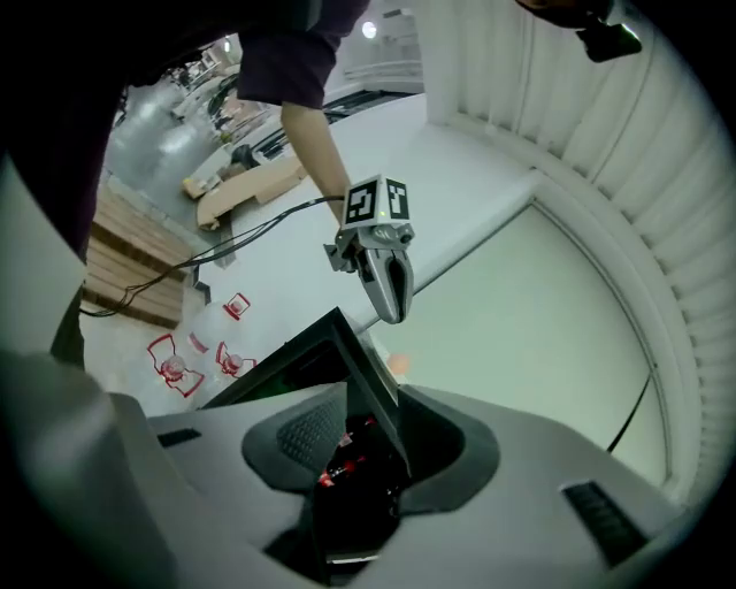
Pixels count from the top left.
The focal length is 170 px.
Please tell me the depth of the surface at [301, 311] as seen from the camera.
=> 87.4 cm
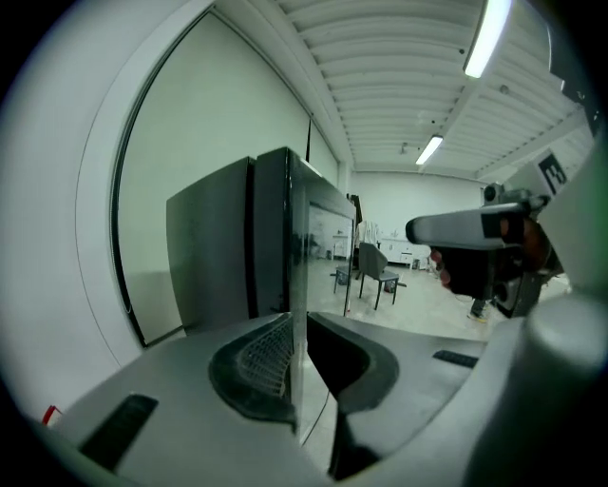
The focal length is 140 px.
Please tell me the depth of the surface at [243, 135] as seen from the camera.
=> 81.5 cm
